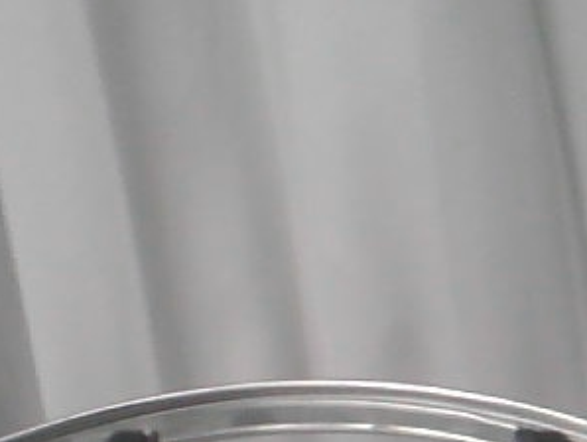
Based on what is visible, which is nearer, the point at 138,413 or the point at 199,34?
the point at 138,413

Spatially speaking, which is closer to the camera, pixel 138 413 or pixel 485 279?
pixel 138 413

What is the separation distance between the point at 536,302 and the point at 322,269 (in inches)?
5.46

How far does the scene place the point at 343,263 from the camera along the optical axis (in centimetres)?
60.0

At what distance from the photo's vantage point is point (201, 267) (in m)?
0.61

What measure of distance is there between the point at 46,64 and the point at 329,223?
0.620 ft

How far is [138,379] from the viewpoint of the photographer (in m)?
0.61

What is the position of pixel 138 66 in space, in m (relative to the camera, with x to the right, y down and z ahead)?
(-0.090, -0.090, 0.580)

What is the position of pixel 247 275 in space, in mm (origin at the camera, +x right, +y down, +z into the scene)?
(-29, 34, 615)

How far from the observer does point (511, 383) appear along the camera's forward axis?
2.027 feet

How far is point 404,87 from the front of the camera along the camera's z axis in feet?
1.87

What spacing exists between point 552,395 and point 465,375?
62 mm

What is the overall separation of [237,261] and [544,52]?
22.9cm

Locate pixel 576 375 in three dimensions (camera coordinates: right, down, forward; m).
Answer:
(0.185, 0.101, 0.626)

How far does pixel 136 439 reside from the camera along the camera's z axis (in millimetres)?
108

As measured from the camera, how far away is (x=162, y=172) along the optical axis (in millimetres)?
593

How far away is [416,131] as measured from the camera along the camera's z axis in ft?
1.89

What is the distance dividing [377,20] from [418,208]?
113 millimetres

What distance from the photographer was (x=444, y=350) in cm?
61.0

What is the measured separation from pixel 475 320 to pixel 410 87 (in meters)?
0.15

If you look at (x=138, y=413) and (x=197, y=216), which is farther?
(x=197, y=216)
